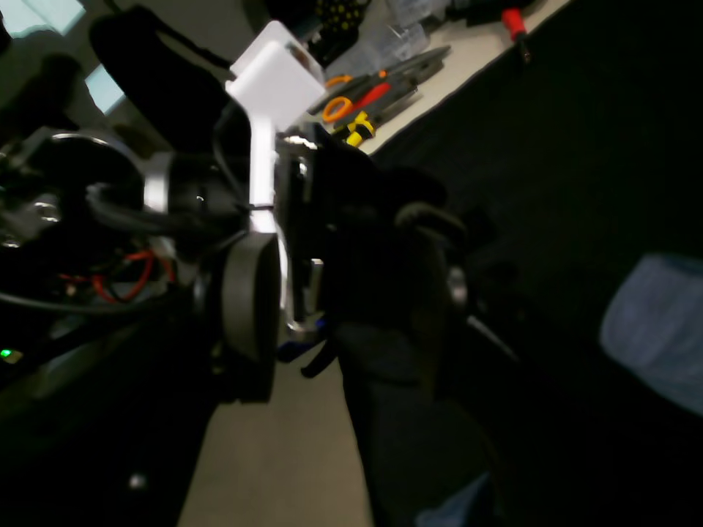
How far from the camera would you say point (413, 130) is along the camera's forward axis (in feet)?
1.608

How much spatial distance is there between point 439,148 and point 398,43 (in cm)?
18.5

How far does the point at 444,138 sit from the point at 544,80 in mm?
113

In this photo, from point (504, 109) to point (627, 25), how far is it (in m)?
0.138

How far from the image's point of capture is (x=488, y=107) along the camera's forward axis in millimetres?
443

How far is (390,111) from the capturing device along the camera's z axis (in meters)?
0.523

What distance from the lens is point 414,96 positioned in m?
0.519

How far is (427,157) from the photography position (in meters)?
0.450

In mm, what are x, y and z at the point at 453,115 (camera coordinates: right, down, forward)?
(116, -170, 465)

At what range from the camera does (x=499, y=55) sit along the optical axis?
477 millimetres

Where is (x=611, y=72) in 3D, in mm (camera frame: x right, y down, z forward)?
(242, -178, 381)

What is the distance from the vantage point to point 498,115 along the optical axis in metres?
0.427

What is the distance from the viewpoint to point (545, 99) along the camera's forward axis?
404 millimetres

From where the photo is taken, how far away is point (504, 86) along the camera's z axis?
0.448 metres

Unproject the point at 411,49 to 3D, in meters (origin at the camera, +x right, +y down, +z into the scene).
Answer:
(0.077, -0.279, 0.525)
